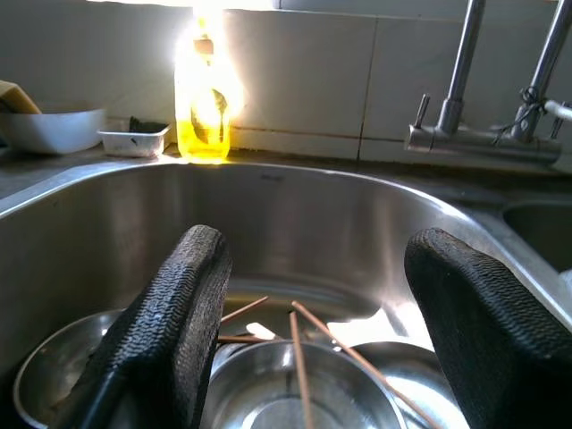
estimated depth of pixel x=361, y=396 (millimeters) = 324
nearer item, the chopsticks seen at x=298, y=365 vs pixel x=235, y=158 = chopsticks seen at x=298, y=365
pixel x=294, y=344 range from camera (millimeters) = 355
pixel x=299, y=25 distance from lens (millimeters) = 489
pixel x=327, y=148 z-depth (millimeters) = 546
